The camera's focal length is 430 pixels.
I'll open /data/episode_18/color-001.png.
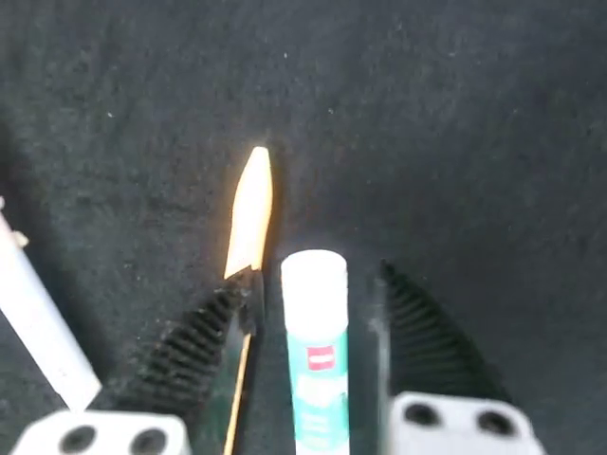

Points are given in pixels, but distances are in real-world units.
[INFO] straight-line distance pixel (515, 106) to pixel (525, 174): 0.8 inches.
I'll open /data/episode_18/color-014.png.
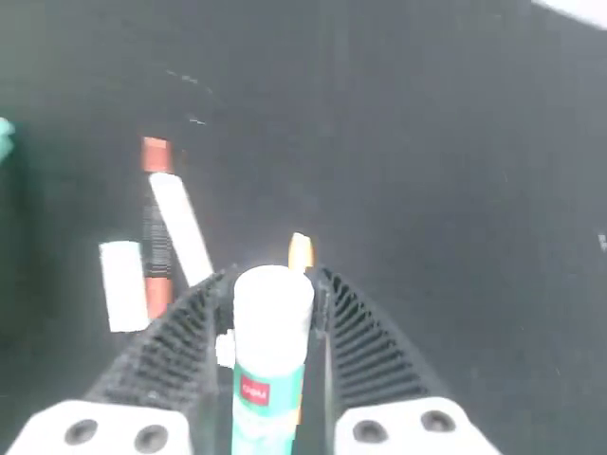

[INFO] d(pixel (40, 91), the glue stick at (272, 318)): 11.3 inches.
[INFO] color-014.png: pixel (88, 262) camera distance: 11.9 inches.
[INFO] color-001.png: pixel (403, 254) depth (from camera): 5.6 inches.
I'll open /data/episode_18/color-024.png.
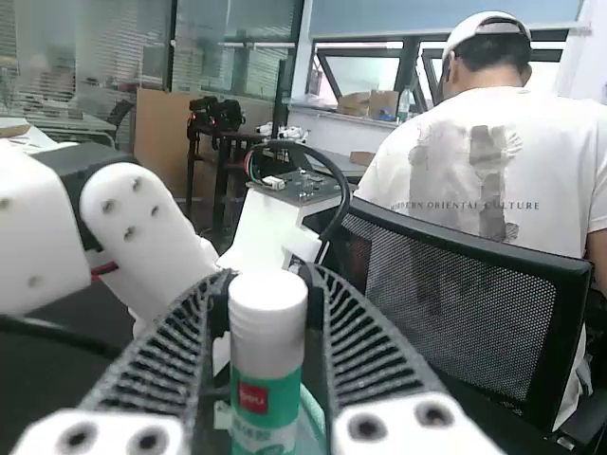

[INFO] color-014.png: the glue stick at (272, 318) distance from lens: 4.4 inches.
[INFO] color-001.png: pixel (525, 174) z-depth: 5.2 inches.
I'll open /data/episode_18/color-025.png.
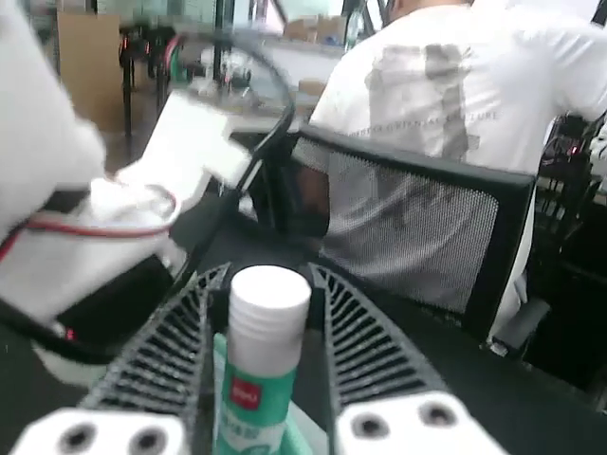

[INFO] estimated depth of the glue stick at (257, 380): 4.6 inches.
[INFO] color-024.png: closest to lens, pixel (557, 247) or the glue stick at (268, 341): The glue stick at (268, 341).
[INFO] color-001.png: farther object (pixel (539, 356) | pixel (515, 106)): Pixel (539, 356).
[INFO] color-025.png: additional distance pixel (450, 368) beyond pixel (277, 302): 12.5 inches.
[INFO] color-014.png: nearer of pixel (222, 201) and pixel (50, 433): Pixel (50, 433).
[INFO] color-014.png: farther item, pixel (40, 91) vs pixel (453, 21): Pixel (453, 21).
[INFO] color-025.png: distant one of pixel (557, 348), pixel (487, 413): Pixel (557, 348).
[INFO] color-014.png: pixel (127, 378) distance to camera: 3.4 inches.
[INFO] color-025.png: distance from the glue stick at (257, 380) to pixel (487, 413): 13.5 inches.
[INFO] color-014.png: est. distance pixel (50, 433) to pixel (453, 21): 15.9 inches.
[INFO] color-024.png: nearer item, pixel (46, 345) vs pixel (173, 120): Pixel (46, 345).
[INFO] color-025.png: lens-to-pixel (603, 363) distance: 51.3 inches.
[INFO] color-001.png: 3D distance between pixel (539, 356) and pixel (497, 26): 4.5 inches.
